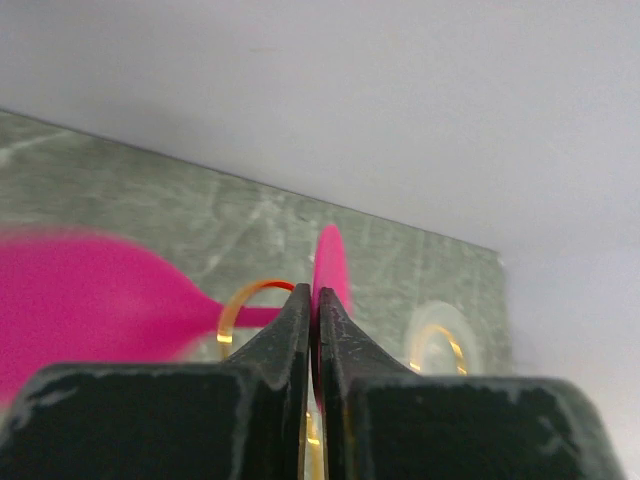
Q: I want to know how far the point at [334, 25] is from the camera. Use cm. Round it.
A: 26
Q: I want to know how far the point at [212, 59] is from the camera. Use cm. Round it.
A: 30
Q: I want to know how far the point at [419, 333] is from the camera. Use cm. Round it.
A: 69
Q: I want to know how far the point at [45, 188] is from the camera. Use cm. Round it.
A: 36
Q: I want to know how far the point at [406, 194] is from the camera. Use cm. Round it.
A: 58
Q: I want to know how far the point at [500, 253] is from the camera. Use cm. Round it.
A: 96
Q: What's the depth to the point at [533, 54]? Use cm. Round it.
A: 29
Q: what is distance between the point at [419, 333] and the point at [334, 25]
Use cm. Round it.
A: 55
